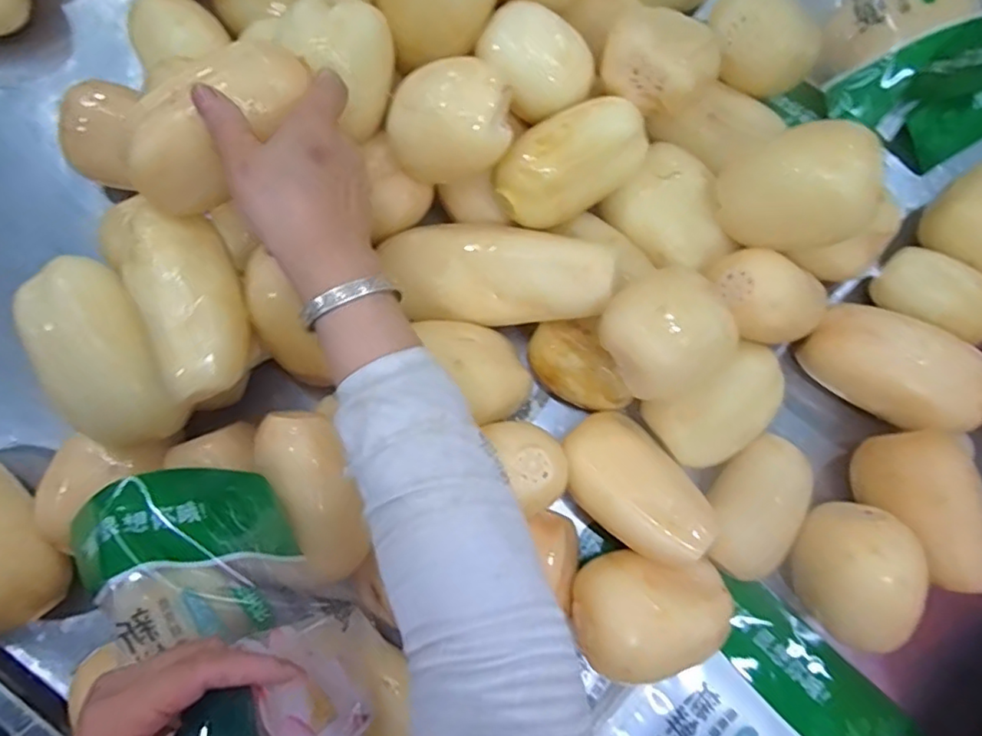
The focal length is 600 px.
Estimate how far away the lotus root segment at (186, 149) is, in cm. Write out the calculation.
Endpoints: (267, 41), (152, 204)
Real size ≈ 12.1 cm
Size in the image = √((267 − 152)² + (204 − 41)²) = 199 px
Distance = focal length × real size / size in the image = 600 × 12.1 / 199 = 36.5 cm
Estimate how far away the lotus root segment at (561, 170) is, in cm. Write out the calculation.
Endpoints: (505, 204), (643, 119)
Real size ≈ 12.2 cm
Size in the image = √((643 − 505)² + (204 − 119)²) = 162 px
Distance = focal length × real size / size in the image = 600 × 12.2 / 162 = 45.2 cm
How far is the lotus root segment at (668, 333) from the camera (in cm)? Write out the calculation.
Endpoints: (616, 370), (727, 307)
Real size ≈ 8.9 cm
Size in the image = √((727 − 616)² + (370 − 307)²) = 128 px
Distance = focal length × real size / size in the image = 600 × 8.9 / 128 = 41.7 cm
